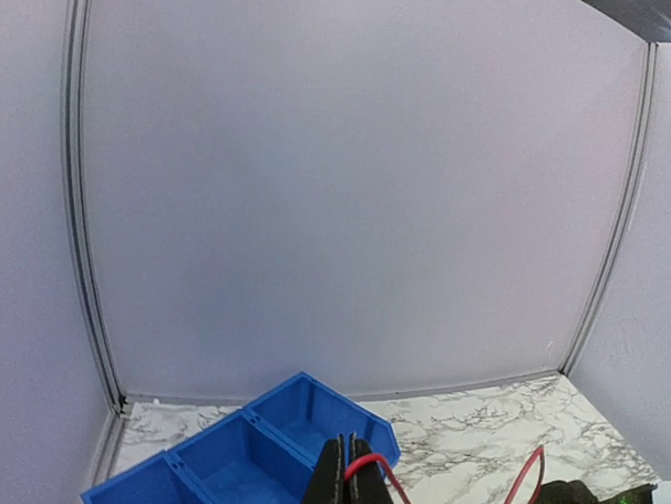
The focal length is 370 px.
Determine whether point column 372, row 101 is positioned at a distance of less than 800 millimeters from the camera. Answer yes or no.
Yes.
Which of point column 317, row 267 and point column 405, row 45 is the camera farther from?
Point column 317, row 267.
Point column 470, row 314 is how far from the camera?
About 779 millimeters.
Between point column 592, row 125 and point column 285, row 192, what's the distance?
About 684 millimeters.
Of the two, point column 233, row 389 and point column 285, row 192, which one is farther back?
Point column 233, row 389.
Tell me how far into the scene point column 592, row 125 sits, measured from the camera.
About 666 millimeters.
